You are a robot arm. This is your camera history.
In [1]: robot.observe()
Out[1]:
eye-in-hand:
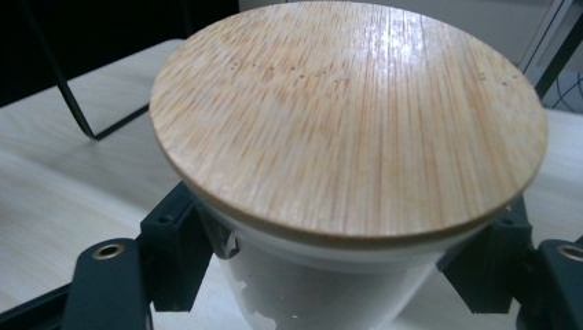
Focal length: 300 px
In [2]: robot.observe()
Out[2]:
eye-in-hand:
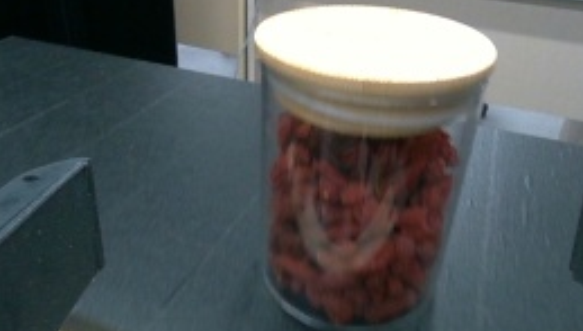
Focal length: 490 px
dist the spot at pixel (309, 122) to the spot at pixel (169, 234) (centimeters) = 9.7
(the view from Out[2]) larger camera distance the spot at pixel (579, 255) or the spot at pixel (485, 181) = spot at pixel (485, 181)
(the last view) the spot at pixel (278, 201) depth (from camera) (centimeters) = 17.3
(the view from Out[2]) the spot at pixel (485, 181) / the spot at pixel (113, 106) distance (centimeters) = 23.7
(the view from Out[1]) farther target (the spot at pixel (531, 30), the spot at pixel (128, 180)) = spot at pixel (531, 30)
